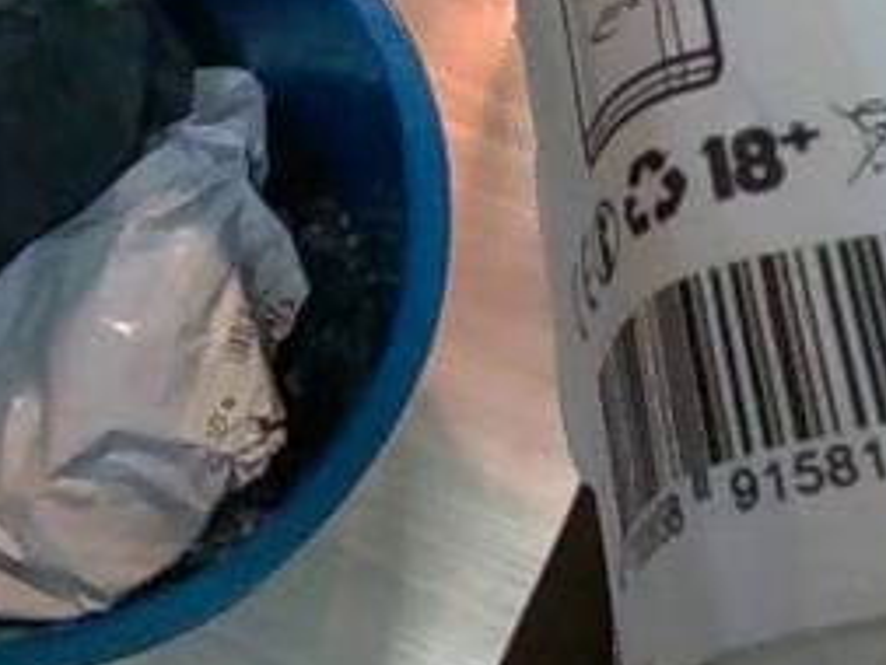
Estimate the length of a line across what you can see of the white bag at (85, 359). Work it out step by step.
Actual size ~ 13.3 cm
Endpoints: (17, 259), (202, 531)
Apparent size = sqrt((202 - 17)**2 + (531 - 259)**2) = 329 px
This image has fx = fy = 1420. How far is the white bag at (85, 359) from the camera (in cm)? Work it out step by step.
Distance = focal length * actual size / apparent size = 1420 * 13.3 / 329 = 57.4 cm
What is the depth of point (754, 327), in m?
0.06
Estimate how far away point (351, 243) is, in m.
0.57
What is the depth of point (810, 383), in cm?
6.3
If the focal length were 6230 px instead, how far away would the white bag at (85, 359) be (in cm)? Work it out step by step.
Distance = focal length * actual size / apparent size = 6230 * 13.3 / 329 = 251.9 cm
